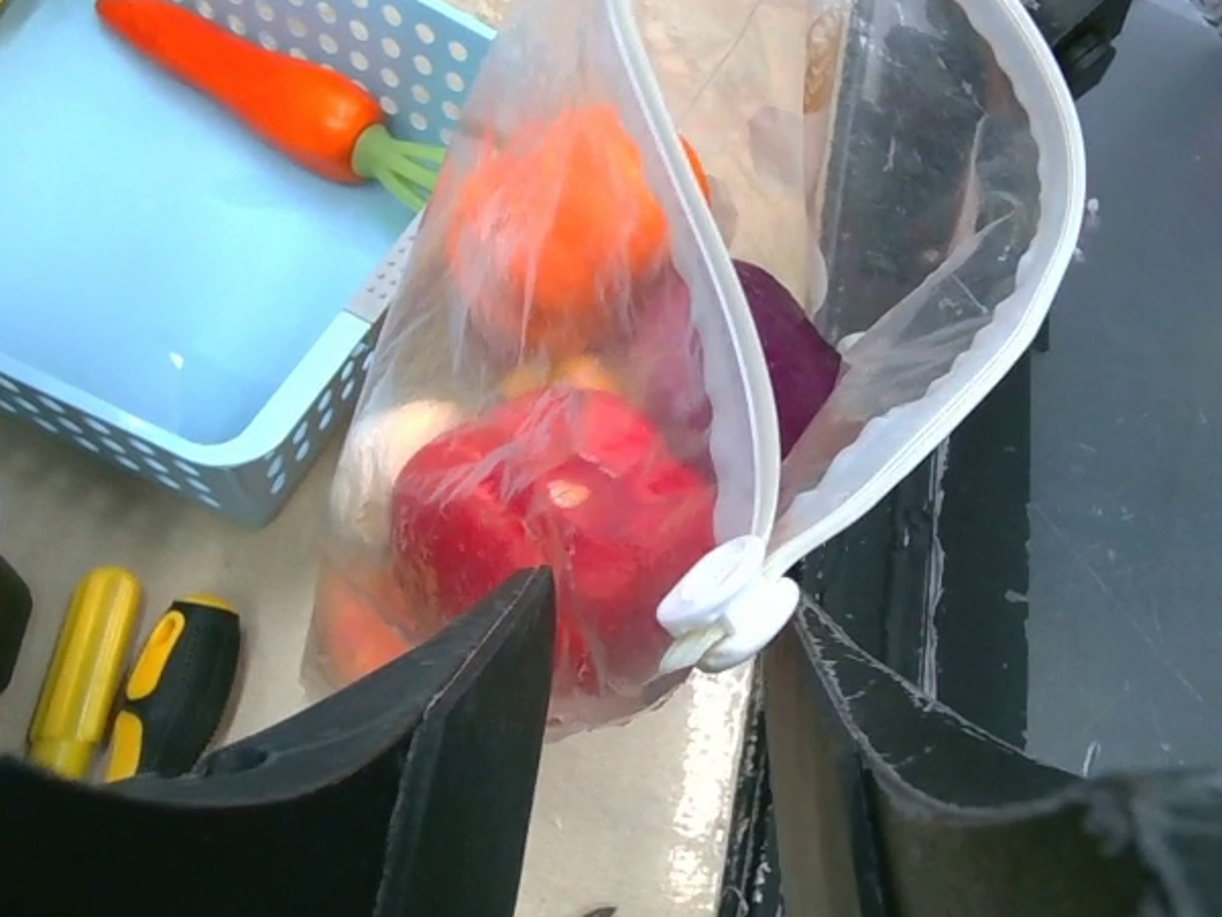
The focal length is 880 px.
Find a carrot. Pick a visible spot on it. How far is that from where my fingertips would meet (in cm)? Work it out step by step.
Where the fingertips would meet: pixel (657, 593), depth ≈ 14.8 cm
Carrot: pixel (291, 98), depth ≈ 36.4 cm
Ahead = object depth − fingertip depth = 36.4 − 14.8 = 21.6 cm
Right of the fingertips ≈ -16.4 cm
Down from the fingertips ≈ -17.0 cm
Straight-line distance = √(ahead² + right² + down²) = √(21.6² + (-16.4)² + (-17.0)²) = 32.0 cm
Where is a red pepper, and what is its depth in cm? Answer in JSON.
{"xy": [507, 468], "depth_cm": 15.9}
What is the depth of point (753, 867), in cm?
32.6
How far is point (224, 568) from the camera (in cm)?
31.3
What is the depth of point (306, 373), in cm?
26.7
